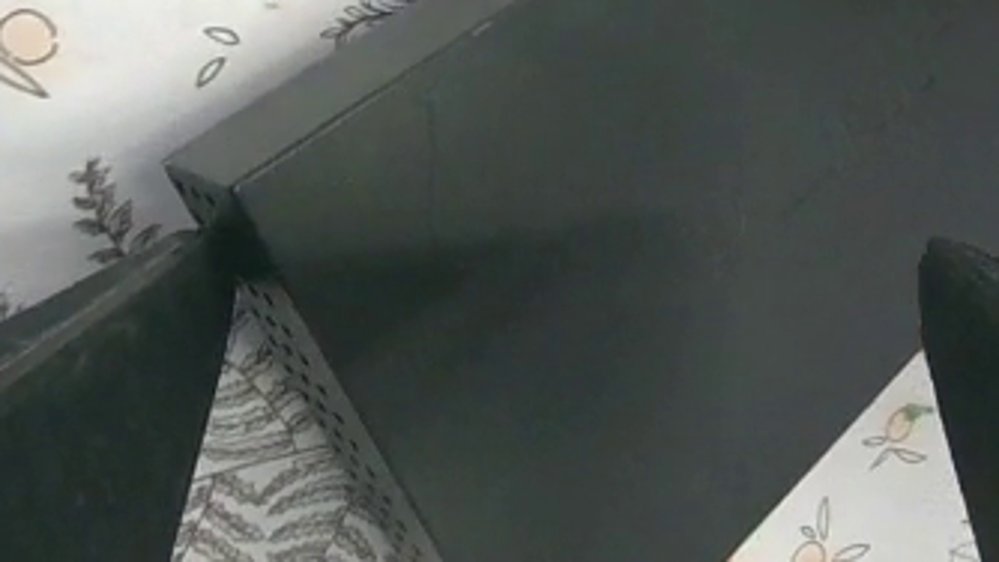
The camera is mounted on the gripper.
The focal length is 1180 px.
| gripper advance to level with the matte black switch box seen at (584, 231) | 1 centimeter |
